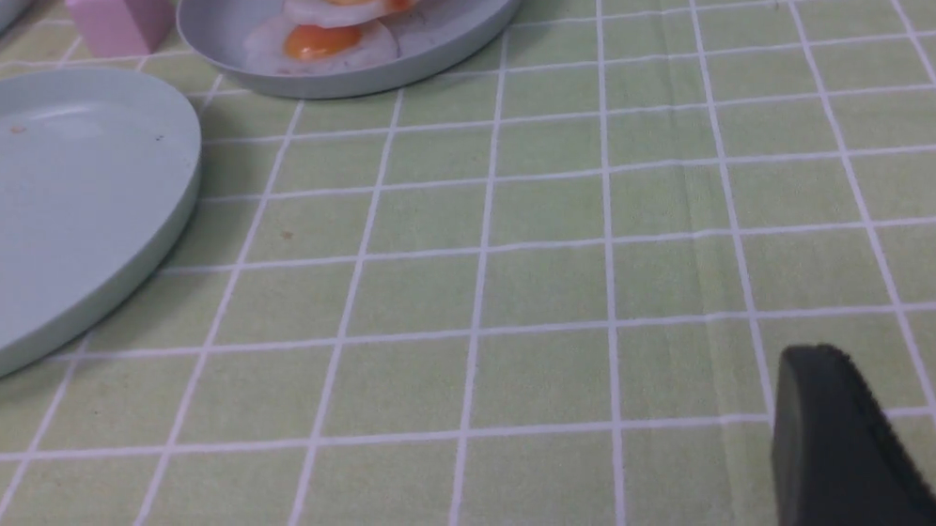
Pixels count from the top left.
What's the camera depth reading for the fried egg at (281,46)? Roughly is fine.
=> I'd say 429 mm.
